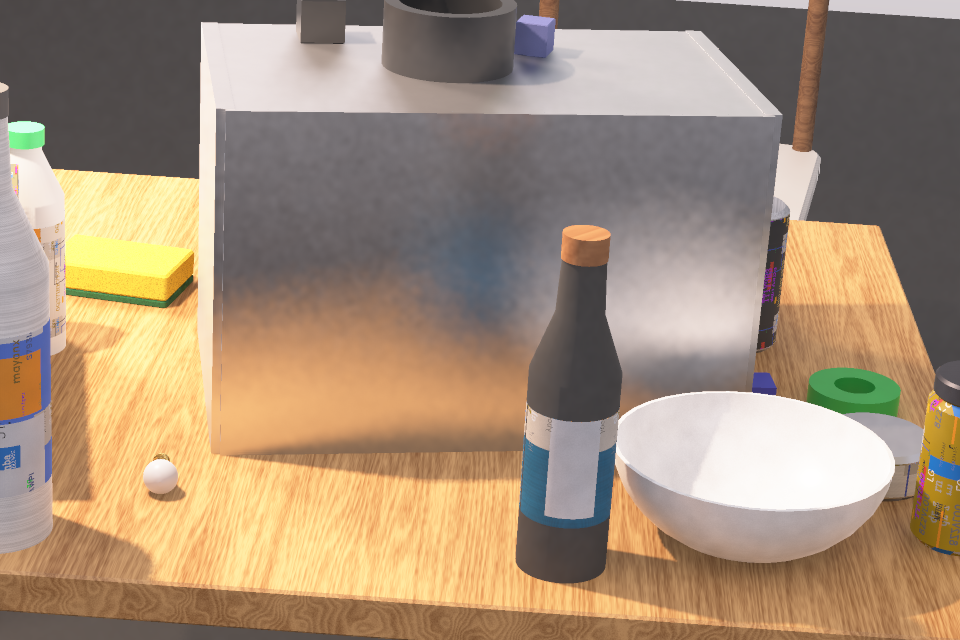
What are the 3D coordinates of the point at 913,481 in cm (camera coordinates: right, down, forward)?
(30.8, 11.5, 159.0)

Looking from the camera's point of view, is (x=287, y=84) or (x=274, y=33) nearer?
(x=287, y=84)

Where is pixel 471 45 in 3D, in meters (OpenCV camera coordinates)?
(-0.006, -0.196, 1.596)

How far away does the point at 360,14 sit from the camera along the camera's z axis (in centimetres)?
566.0

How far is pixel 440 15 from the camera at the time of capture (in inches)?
62.57

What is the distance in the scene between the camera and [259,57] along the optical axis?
1.638 meters

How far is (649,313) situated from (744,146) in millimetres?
139

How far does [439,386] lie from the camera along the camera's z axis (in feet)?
5.274

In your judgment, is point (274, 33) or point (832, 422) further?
point (274, 33)

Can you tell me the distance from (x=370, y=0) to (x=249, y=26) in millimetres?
4131

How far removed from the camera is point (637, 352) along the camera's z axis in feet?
5.322

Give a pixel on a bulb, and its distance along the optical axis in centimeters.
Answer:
[160, 474], 152.4 centimeters

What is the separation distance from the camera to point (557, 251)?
158.3 centimetres

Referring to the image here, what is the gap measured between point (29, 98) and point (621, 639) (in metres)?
3.608

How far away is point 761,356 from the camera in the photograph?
1836 millimetres

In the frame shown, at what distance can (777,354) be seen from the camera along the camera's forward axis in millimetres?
1842

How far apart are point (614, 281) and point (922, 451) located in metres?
0.249

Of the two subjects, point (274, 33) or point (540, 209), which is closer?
point (540, 209)
